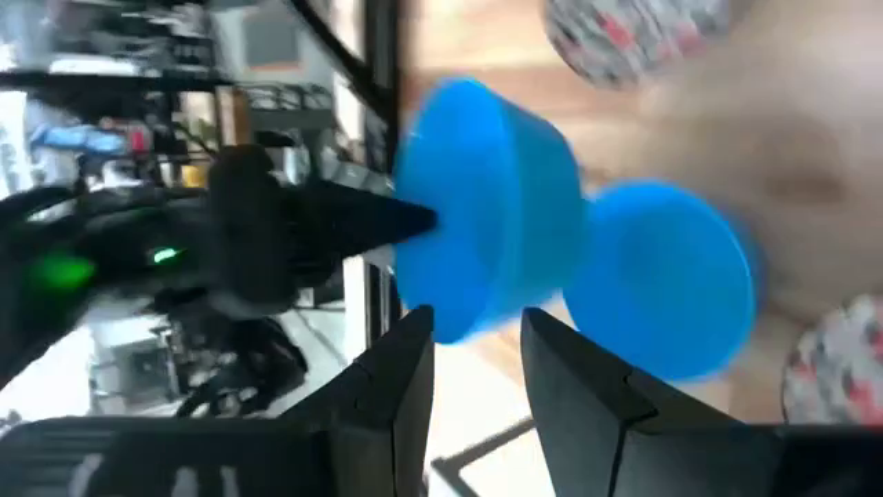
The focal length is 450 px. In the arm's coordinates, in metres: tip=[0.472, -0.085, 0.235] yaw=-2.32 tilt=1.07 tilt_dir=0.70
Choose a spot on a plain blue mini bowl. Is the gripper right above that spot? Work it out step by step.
Plain blue mini bowl: at (486, 167)
Going straight down, the gripper lands at: (865, 240)
Error right in the image ~ -0.121 m
Error up in the image ~ 0.032 m
Image right, in the arm's axes = (cos(yaw), sin(yaw)) = (cos(-2.32), sin(-2.32)) = (-0.681, -0.732)
Image up, in the arm's axes = (-sin(yaw), cos(yaw)) = (0.732, -0.681)
Move = error right * image right + error up * image up = -0.121 * (-0.681, -0.732) + 0.032 * (0.732, -0.681) = (0.106, 0.067) m
Goal = tip + move = (0.472, -0.085) + (0.106, 0.067) = (0.578, -0.018) m
Distance to move = sqrt(0.106**2 + 0.067**2) = 0.125 m
Lined up (within 0.02 m)? 0.125 >= 0.02, so no
